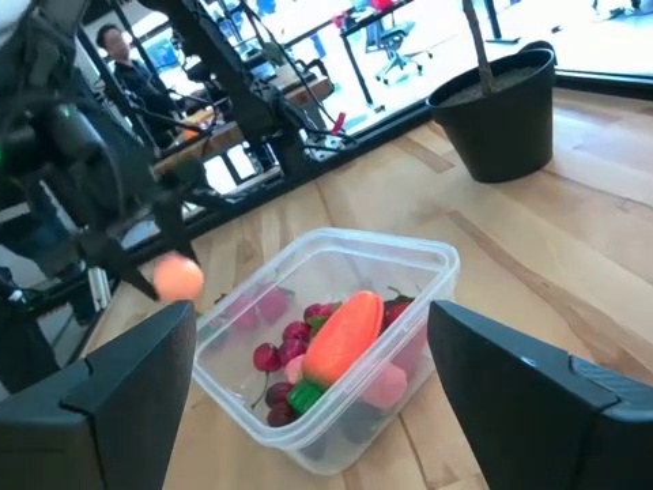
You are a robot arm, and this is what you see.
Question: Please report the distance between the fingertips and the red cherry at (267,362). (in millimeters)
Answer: 265 millimeters

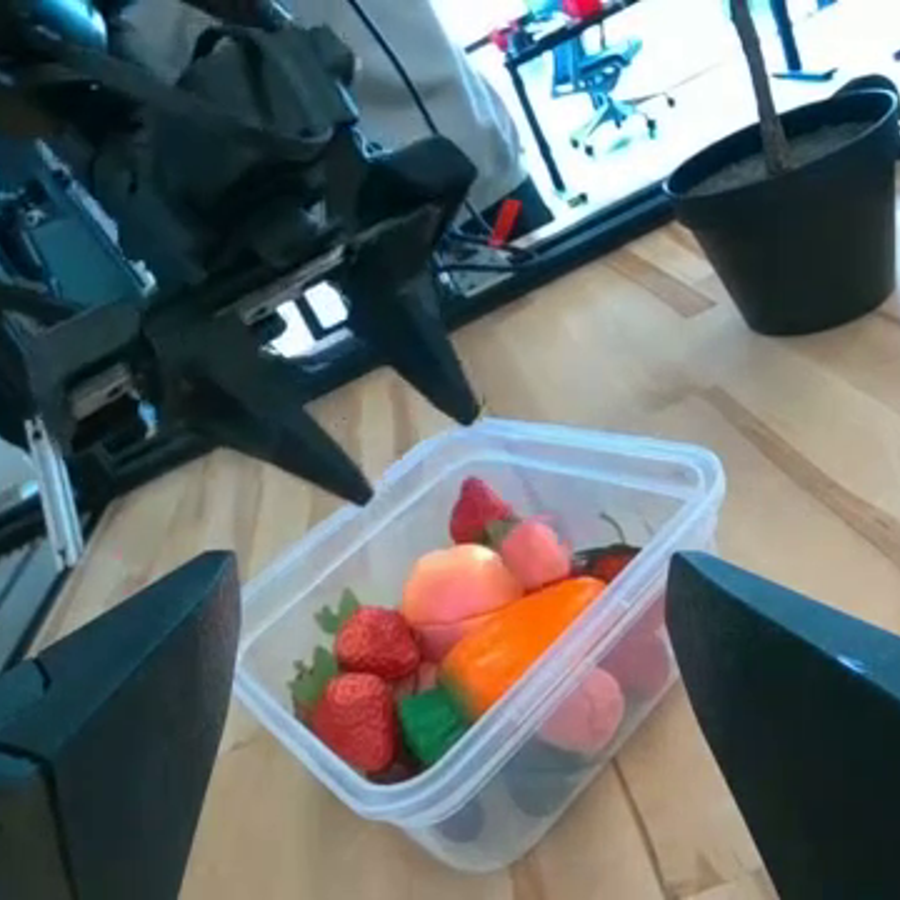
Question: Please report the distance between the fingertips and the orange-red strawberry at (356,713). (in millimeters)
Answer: 202 millimeters

